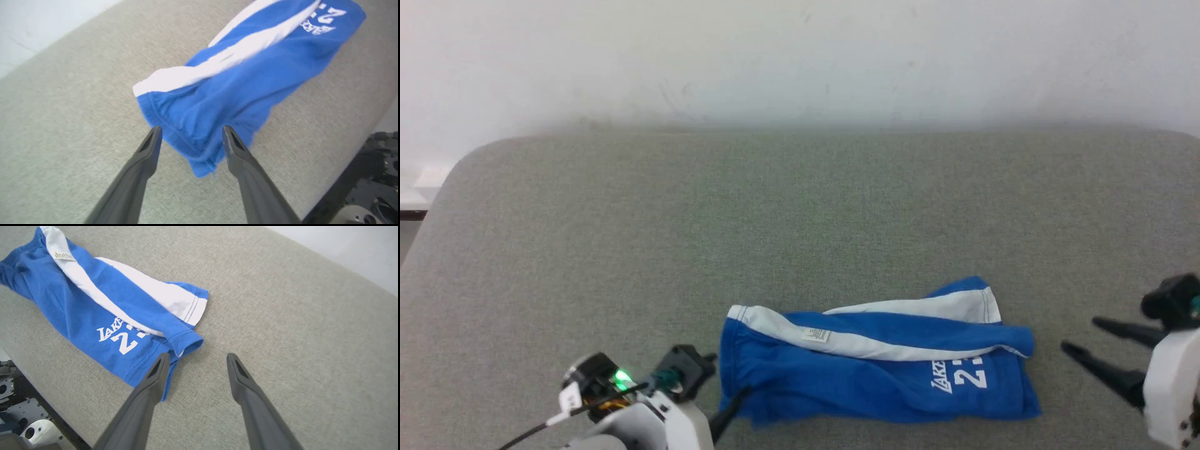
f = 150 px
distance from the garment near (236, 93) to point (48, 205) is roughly 23.7 cm
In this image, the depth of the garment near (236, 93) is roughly 14.6 cm.
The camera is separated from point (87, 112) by 19.4 cm.
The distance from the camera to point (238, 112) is 15.1 cm.
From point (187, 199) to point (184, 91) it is 11.2 cm.
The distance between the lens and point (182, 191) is 15.7 cm.
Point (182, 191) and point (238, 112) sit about 10.0 cm from each other.
